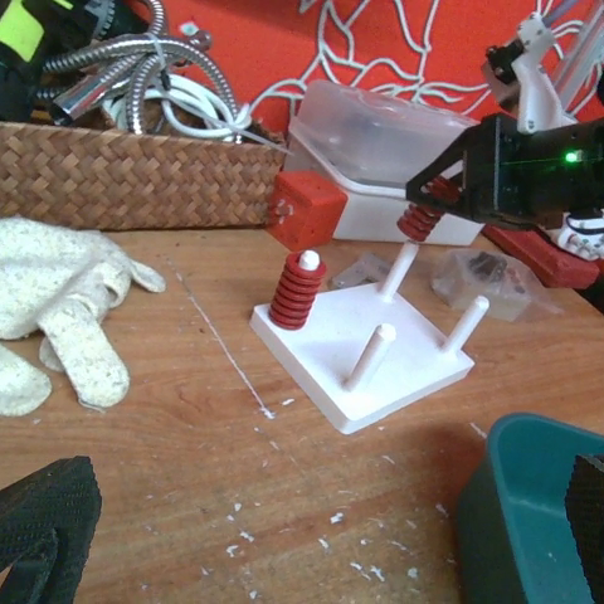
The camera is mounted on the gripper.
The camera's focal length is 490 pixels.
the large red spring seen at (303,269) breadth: 2.6 cm.
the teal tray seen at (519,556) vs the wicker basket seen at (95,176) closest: The teal tray.
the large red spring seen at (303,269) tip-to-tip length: 6.1 cm.
